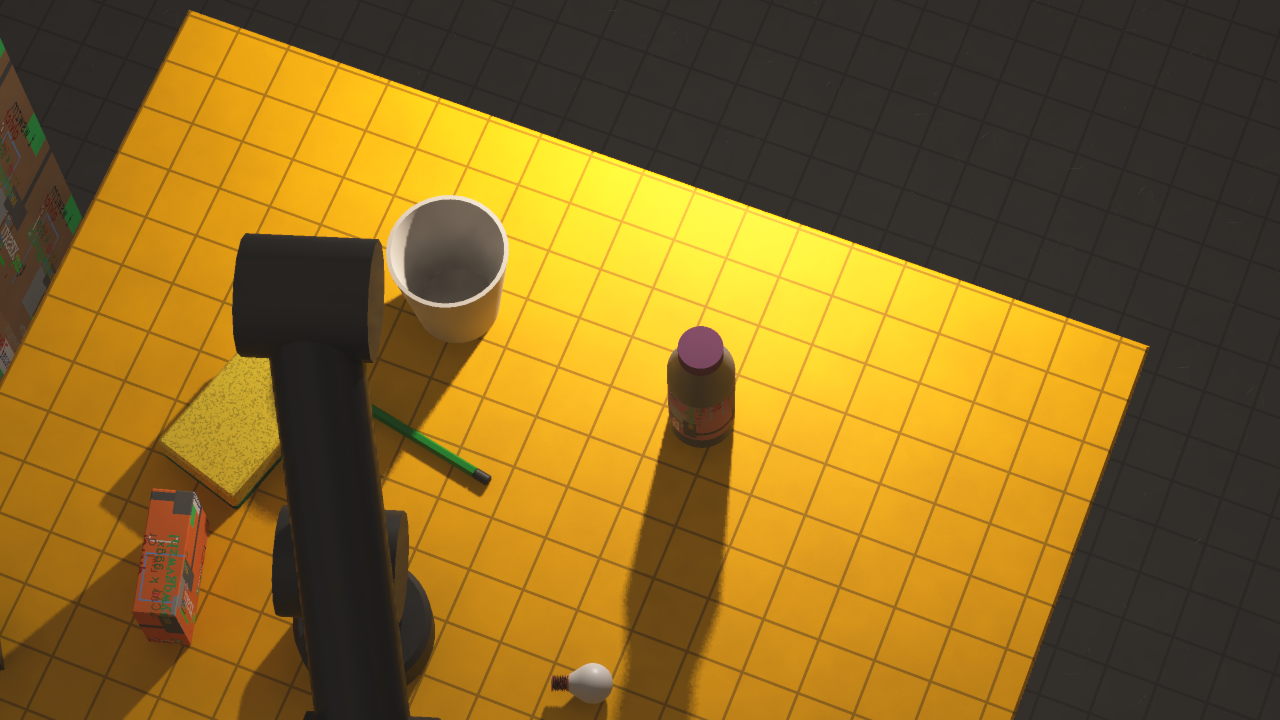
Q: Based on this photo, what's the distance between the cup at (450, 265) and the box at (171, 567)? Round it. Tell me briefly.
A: It comes to 0.3 meters.
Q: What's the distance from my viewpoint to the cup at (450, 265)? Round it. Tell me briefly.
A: It's 2.2 meters away.
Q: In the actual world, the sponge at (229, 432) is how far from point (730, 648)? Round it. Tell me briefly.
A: It's about 0.4 meters.
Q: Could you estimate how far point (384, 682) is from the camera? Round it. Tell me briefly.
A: Looks like 1.8 meters.
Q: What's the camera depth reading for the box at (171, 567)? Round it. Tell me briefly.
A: The depth is 2.1 meters.
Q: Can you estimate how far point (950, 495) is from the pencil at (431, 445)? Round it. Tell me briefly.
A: Roughly 0.4 meters.
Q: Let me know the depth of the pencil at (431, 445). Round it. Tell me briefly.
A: 2.2 meters, roughly.
